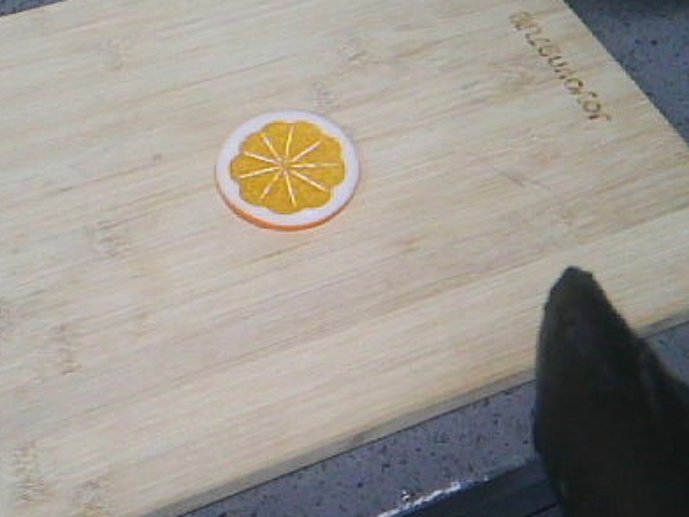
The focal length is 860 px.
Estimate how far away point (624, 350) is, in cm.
8.9
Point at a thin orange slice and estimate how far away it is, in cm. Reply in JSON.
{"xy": [287, 173], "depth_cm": 34.3}
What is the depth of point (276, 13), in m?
0.40
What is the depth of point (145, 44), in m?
0.39
